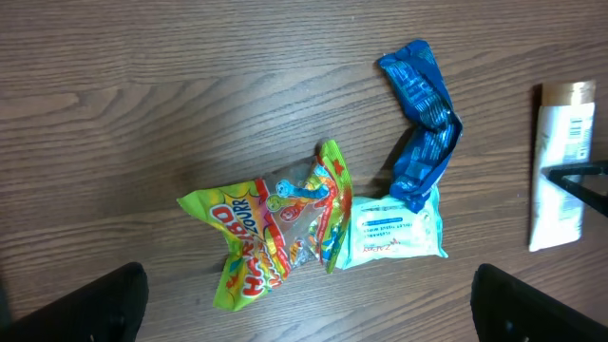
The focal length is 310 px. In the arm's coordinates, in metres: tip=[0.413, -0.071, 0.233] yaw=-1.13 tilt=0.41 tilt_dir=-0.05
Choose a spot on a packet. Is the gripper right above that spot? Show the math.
Packet: at (391, 233)
Where the gripper would land: (261, 185)
Gap right in the picture ≈ 0.139 m
Gap up in the picture ≈ -0.055 m
Picture right, in the arm's axes = (cos(yaw), sin(yaw)) = (cos(-1.13), sin(-1.13)) = (0.427, -0.904)
Picture up, in the arm's axes = (-sin(yaw), cos(yaw)) = (0.904, 0.427)
Move = gap right × picture right + gap up × picture up = 0.139 × (0.427, -0.904) + (-0.055) × (0.904, 0.427) = (0.010, -0.149) m
New position = tip + move = (0.413, -0.071) + (0.010, -0.149) = (0.423, -0.220) m
Distance to move = √(0.010² + (-0.149)²) = 0.149 m
Lined up (within 0.02 m)? 0.149 ≥ 0.02, so no
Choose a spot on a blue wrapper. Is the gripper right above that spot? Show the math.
Blue wrapper: at (410, 66)
Where the gripper would land: (261, 185)
Gap right in the picture ≈ 0.152 m
Gap up in the picture ≈ 0.120 m
Picture right, in the arm's axes = (cos(yaw), sin(yaw)) = (cos(-1.13), sin(-1.13)) = (0.427, -0.904)
Picture up, in the arm's axes = (-sin(yaw), cos(yaw)) = (0.904, 0.427)
Move = gap right × picture right + gap up × picture up = 0.152 × (0.427, -0.904) + 0.120 × (0.904, 0.427) = (0.173, -0.086) m
New position = tip + move = (0.413, -0.071) + (0.173, -0.086) = (0.586, -0.157) m
Distance to move = √(0.173² + (-0.086)²) = 0.193 m
Lined up (within 0.02 m)? 0.193 ≥ 0.02, so no
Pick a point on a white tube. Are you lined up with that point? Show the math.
White tube: at (568, 105)
Where the gripper would land: (261, 185)
Gap right in the picture ≈ 0.344 m
Gap up in the picture ≈ 0.087 m
Picture right, in the arm's axes = (cos(yaw), sin(yaw)) = (cos(-1.13), sin(-1.13)) = (0.427, -0.904)
Picture up, in the arm's axes = (-sin(yaw), cos(yaw)) = (0.904, 0.427)
Move = gap right × picture right + gap up × picture up = 0.344 × (0.427, -0.904) + 0.087 × (0.904, 0.427) = (0.226, -0.274) m
New position = tip + move = (0.413, -0.071) + (0.226, -0.274) = (0.639, -0.345) m
Distance to move = √(0.226² + (-0.274)²) = 0.355 m
Lined up (within 0.02 m)? 0.355 ≥ 0.02, so no
